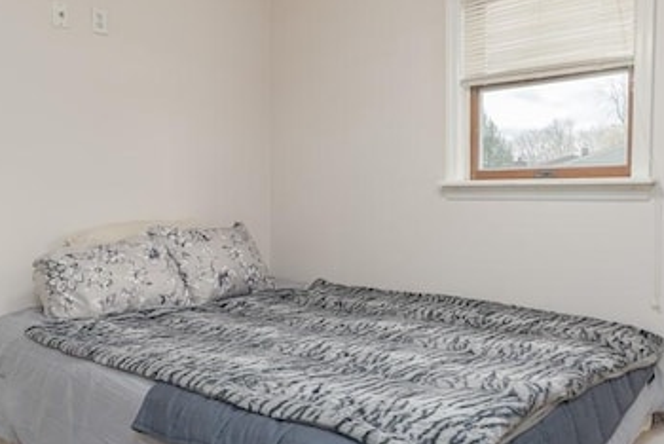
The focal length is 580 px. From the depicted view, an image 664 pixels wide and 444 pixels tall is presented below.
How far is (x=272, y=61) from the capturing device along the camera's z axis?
3.46m

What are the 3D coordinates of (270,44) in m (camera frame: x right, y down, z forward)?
(-0.37, -1.07, 3.46)

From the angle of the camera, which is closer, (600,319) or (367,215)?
(600,319)

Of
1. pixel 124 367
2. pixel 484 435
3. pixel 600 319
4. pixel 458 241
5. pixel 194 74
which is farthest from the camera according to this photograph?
pixel 194 74

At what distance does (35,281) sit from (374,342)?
4.66 feet

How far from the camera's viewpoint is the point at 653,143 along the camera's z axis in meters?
2.02

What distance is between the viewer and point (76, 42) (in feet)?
8.72

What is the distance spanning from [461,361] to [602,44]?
1.32 metres

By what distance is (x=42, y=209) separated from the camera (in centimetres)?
259

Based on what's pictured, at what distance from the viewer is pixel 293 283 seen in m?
3.25

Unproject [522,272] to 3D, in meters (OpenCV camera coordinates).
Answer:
(0.78, 0.20, 2.38)

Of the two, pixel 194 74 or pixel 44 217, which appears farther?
pixel 194 74

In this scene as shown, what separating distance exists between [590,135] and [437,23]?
2.82 ft

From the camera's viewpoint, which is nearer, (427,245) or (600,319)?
(600,319)

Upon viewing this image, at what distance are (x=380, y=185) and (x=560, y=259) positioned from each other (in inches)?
38.2

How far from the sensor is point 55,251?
252 centimetres

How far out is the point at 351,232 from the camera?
3057mm

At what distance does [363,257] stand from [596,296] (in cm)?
118

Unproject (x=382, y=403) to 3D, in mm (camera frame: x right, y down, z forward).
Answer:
(111, 390, 1294)

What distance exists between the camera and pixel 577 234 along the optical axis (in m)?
2.22

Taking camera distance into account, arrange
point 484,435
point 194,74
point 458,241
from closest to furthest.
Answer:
point 484,435 < point 458,241 < point 194,74

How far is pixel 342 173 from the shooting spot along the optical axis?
308 cm

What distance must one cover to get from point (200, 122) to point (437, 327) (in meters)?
1.78
